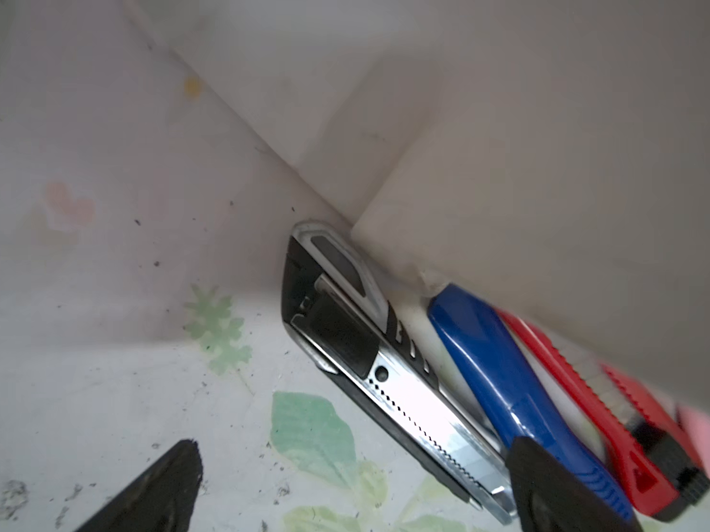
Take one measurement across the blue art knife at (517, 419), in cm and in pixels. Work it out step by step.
Physical size ≈ 2.7 cm
Edges: (498, 434), (550, 397)
Size in the image = √((550 − 498)² + (434 − 397)²) = 64 px
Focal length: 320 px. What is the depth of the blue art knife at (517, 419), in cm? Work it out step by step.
Distance = focal length × physical size ÷ size in the image = 320 × 2.7 ÷ 64 = 13.5 cm
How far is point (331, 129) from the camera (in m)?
0.119
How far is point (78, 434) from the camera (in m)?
0.128
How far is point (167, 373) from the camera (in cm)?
12.8
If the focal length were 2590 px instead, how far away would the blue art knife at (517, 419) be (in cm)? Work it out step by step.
Distance = focal length × physical size ÷ size in the image = 2590 × 2.7 ÷ 64 = 109.3 cm
